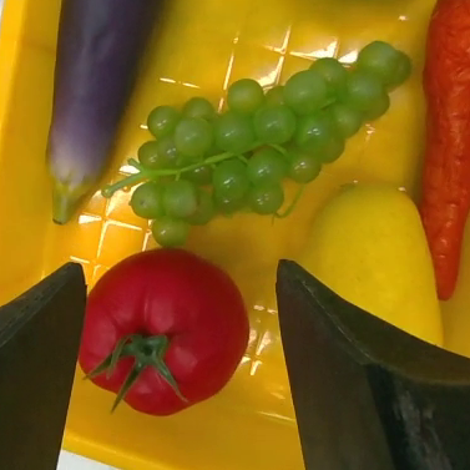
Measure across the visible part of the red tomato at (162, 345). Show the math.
Real size: about 7.5 cm
Edge pixels: (150, 414), (180, 250)
Size in pixels = sqrt((180 - 150)^2 + (414 - 250)^2) = 167 px
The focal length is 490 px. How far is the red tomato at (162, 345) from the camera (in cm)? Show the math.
Distance from the camera = focal length * real size / size in pixels = 490 * 7.5 / 167 = 22.0 cm
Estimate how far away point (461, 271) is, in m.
0.23
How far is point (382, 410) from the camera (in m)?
0.06
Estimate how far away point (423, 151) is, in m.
0.25
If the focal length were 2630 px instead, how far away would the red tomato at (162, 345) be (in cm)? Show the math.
Distance from the camera = focal length * real size / size in pixels = 2630 * 7.5 / 167 = 118.1 cm
